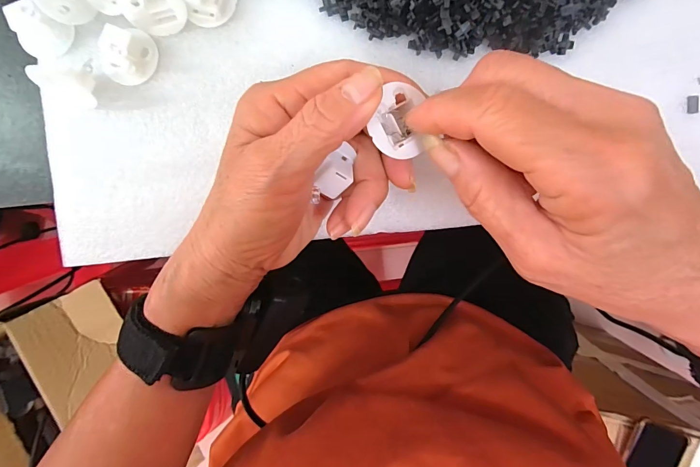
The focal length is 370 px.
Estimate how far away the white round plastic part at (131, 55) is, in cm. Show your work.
Endpoints: (128, 28), (127, 86)
True size ≈ 3.2 cm
Apparent size = √((128 − 127)² + (86 − 28)²) = 58 px
Distance = focal length × true size ÷ apparent size = 370 × 3.2 ÷ 58 = 20.4 cm
